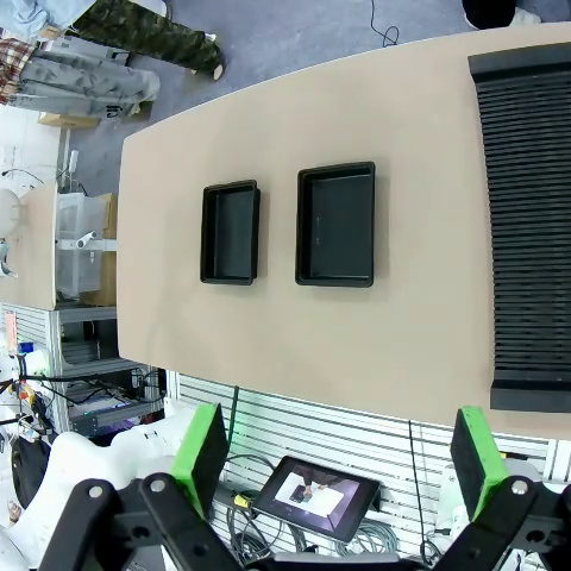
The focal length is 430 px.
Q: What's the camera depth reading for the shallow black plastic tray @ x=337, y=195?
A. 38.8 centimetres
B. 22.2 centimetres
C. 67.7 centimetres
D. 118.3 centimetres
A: C
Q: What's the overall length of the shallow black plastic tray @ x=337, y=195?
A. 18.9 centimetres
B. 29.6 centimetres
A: A
